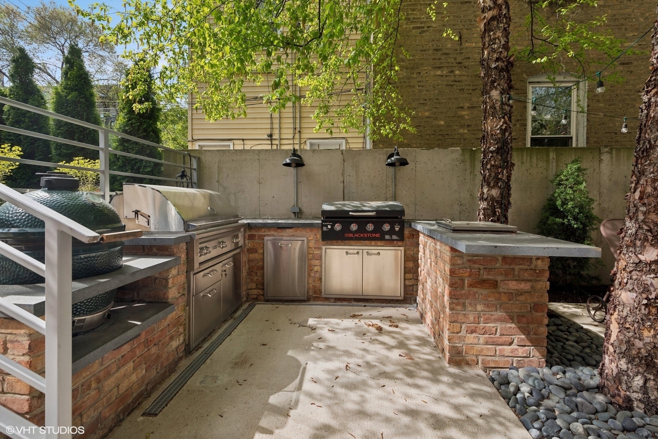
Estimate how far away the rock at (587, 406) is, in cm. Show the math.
Opposite edges: (575, 402), (595, 408)
Physical size ≈ 10.4 cm
Size in the image = sqrt((595 - 575)^2 + (408 - 402)^2) = 21 px
Focal length ≈ 290 px
Distance from the camera = focal length * physical size / size in the image = 290 * 10.4 / 21 = 143.6 cm
